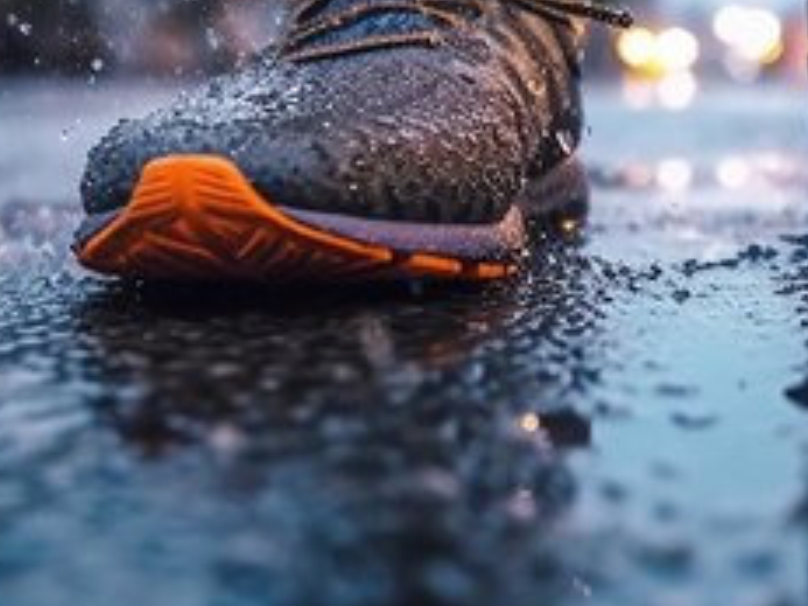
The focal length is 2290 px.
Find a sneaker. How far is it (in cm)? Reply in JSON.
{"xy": [362, 127], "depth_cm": 67.5}
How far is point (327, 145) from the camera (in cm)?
66.2
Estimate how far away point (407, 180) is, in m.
0.670
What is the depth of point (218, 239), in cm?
64.7
